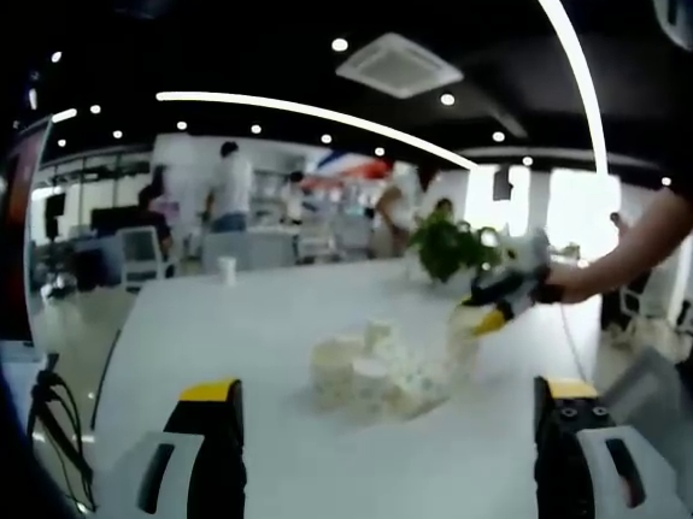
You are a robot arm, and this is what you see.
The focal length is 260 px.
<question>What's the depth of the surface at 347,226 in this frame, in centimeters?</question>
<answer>Looks like 268.1 cm.</answer>
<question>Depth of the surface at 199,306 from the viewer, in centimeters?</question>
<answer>The surface at 199,306 sits about 66.1 cm away.</answer>
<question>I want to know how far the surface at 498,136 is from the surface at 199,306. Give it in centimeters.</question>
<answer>Just about 459.7 cm.</answer>
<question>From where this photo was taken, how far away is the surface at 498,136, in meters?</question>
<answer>I'd estimate 3.411 m.</answer>
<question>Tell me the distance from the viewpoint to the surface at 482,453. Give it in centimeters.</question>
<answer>Close to 22.3 cm.</answer>
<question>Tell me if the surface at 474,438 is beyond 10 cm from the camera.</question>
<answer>yes</answer>
